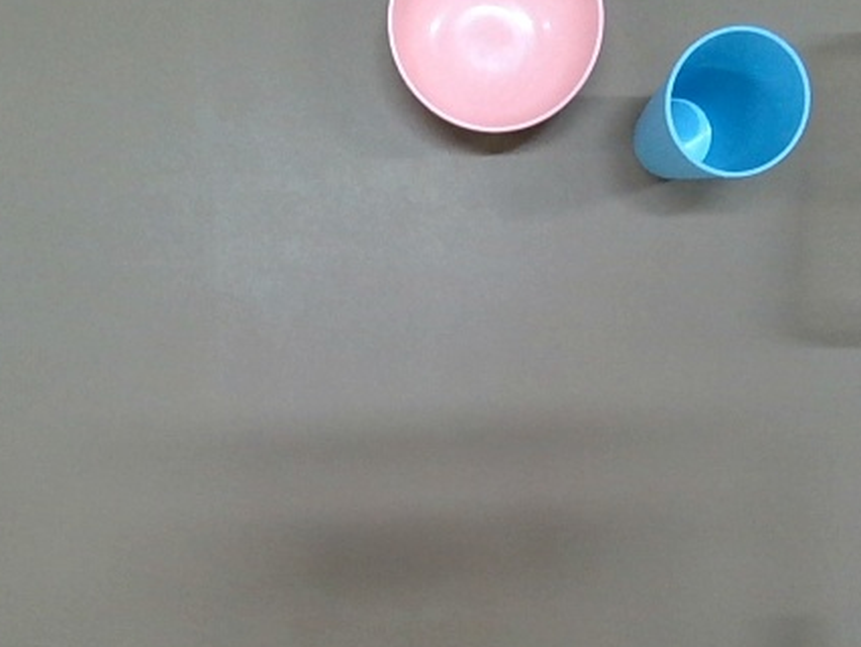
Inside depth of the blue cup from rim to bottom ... 10.1 centimetres
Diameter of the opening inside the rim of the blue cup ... 7.8 centimetres
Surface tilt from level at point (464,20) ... 13 deg
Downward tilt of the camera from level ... 87 deg
